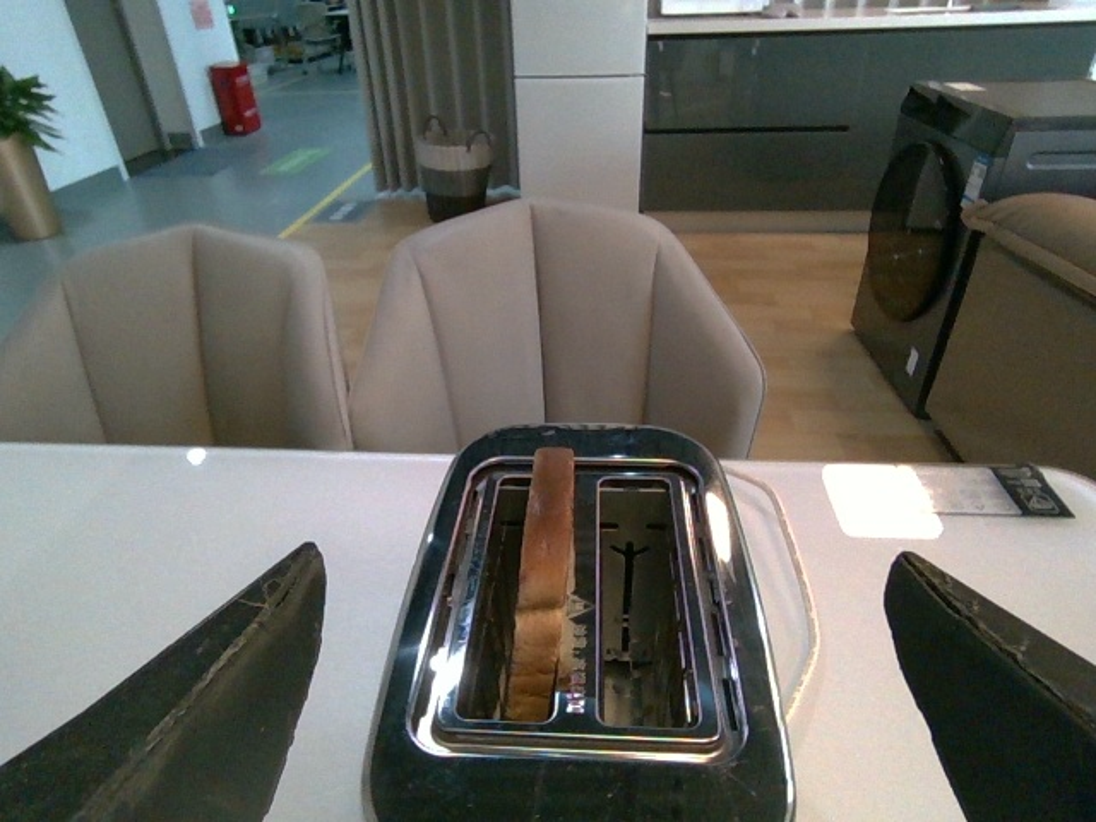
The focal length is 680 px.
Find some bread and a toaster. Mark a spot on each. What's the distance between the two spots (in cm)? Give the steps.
Bread: at (545, 574), depth ~ 26.7 cm
Toaster: at (583, 761), depth ~ 23.0 cm
Offset across the image ~ 5.7 cm
Depth offset = 26.7 - 23.0 = 3.7 cm
Total distance = sqrt(offset across the image**2 + depth offset**2) = sqrt(5.7**2 + 3.7**2) = 6.8 cm
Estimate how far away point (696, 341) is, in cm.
84.8
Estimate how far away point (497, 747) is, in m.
0.237
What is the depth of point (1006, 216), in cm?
157.2
